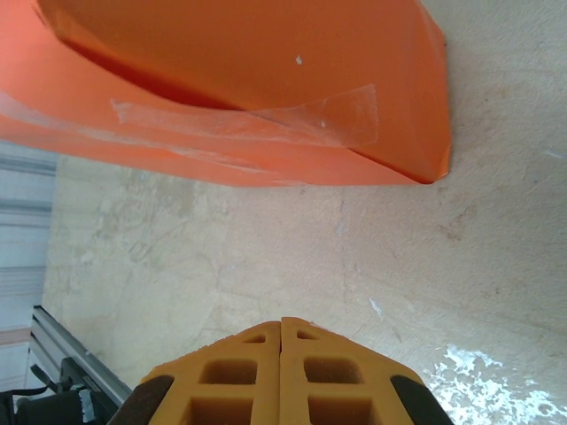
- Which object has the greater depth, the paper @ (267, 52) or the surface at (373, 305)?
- The surface at (373, 305) is deeper.
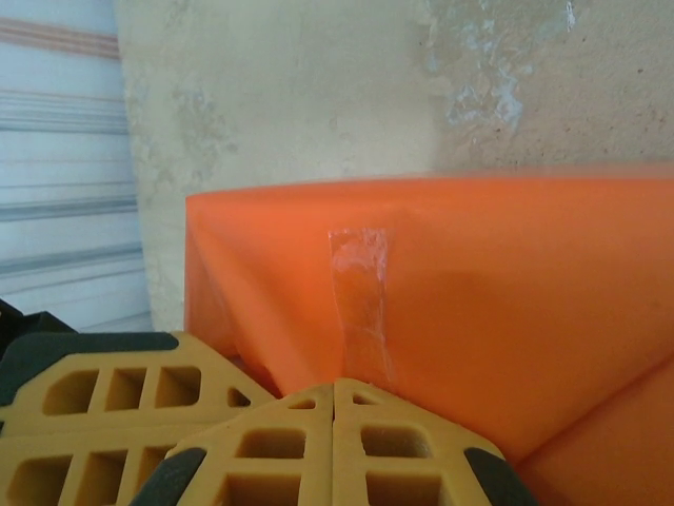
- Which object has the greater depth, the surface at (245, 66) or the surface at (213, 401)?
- The surface at (245, 66) is deeper.
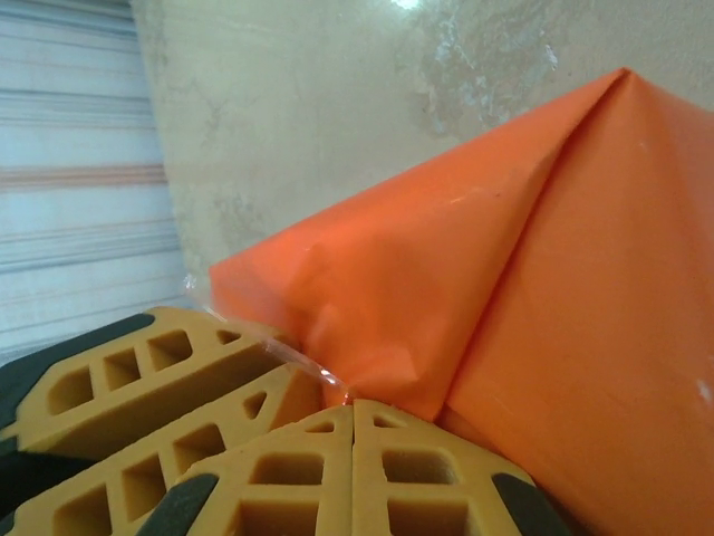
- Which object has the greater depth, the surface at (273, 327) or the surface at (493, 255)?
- The surface at (273, 327) is deeper.
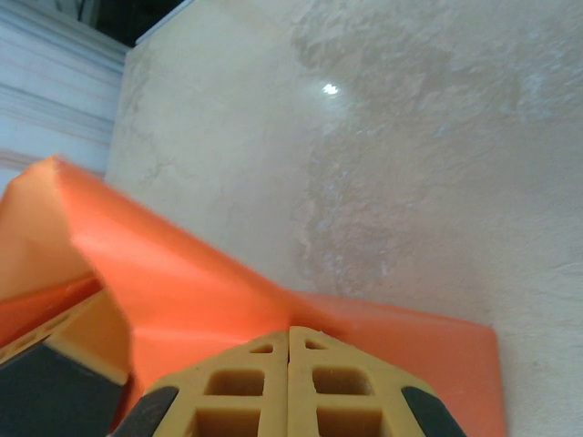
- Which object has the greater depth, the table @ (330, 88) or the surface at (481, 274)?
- The table @ (330, 88) is deeper.
